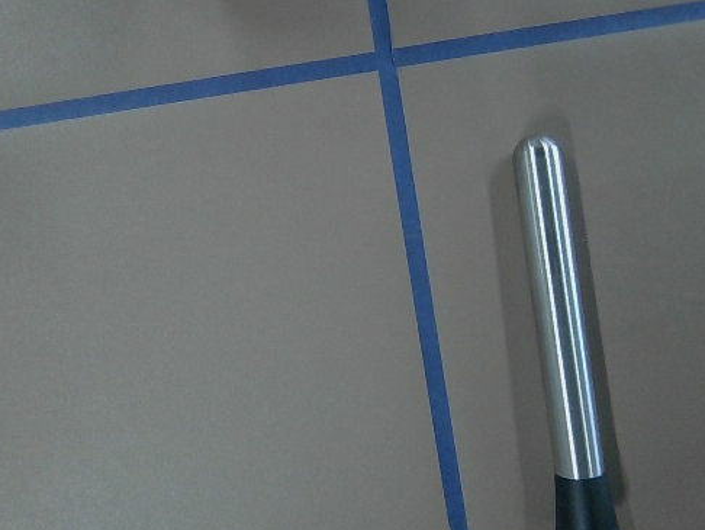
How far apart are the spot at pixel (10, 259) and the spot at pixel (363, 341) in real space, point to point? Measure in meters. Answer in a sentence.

As the crow flies, the spot at pixel (10, 259) to the spot at pixel (363, 341) is 0.190m.

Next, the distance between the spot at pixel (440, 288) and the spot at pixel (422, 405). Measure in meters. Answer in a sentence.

The actual distance between the spot at pixel (440, 288) and the spot at pixel (422, 405) is close to 0.063m.

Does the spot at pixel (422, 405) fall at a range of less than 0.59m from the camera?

yes

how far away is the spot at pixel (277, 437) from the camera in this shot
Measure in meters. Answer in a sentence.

The camera sees the spot at pixel (277, 437) at a depth of 0.361m.

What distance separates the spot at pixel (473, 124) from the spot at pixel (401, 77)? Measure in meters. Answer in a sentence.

The straight-line distance between the spot at pixel (473, 124) and the spot at pixel (401, 77) is 0.045m.

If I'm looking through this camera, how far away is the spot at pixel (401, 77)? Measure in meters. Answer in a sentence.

Along the camera's viewing axis, the spot at pixel (401, 77) is 0.349m out.

